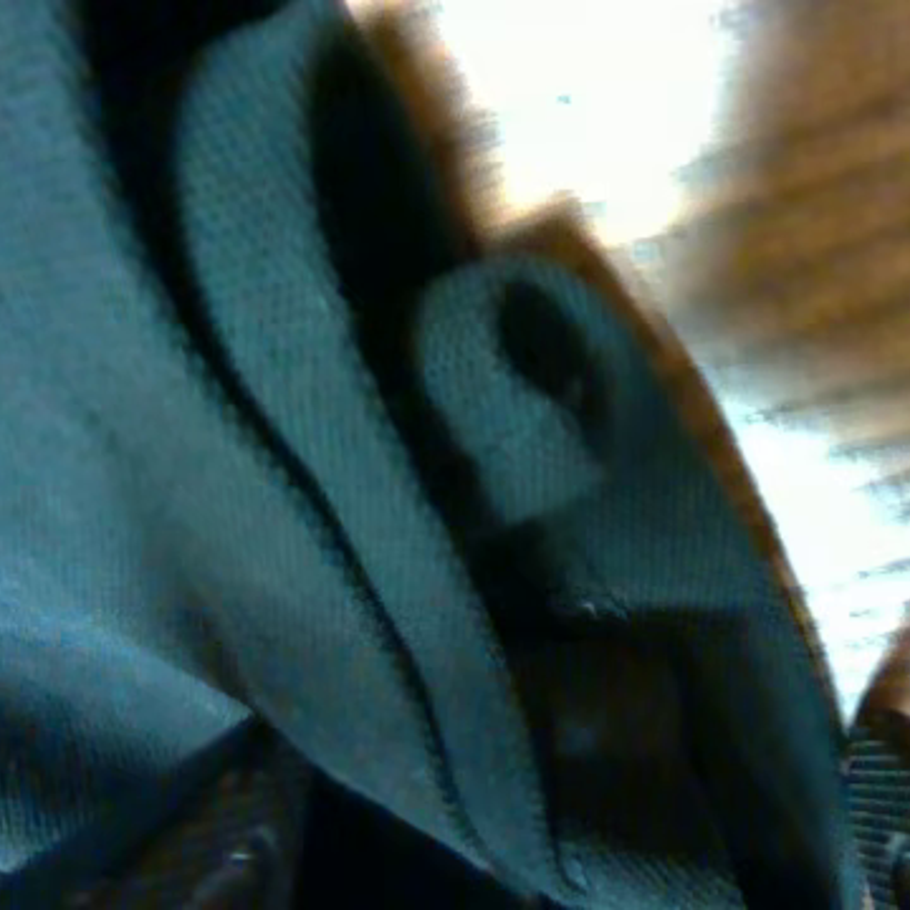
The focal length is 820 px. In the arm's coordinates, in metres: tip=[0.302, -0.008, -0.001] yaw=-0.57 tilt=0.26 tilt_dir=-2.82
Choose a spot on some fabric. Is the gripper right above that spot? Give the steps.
Fabric: at (236, 458)
Going straight down, the gripper lands at: (577, 752)
Error right in the picture ≈ -0.027 m
Error up in the picture ≈ 0.044 m
Picture right, in the arm's axes = (cos(yaw), sin(yaw)) = (cos(-0.57), sin(-0.57)) = (0.842, -0.540)
Picture up, in the arm's axes = (-sin(yaw), cos(yaw)) = (0.540, 0.842)
Move = error right × picture right + error up × picture up = -0.027 × (0.842, -0.540) + 0.044 × (0.540, 0.842) = (0.001, 0.052) m
New position = tip + move = (0.302, -0.008) + (0.001, 0.052) = (0.303, 0.044) m
Length of the move = √(0.001² + 0.052²) = 0.052 m
Lined up (within 0.02 m)? 0.052 ≥ 0.02, so no
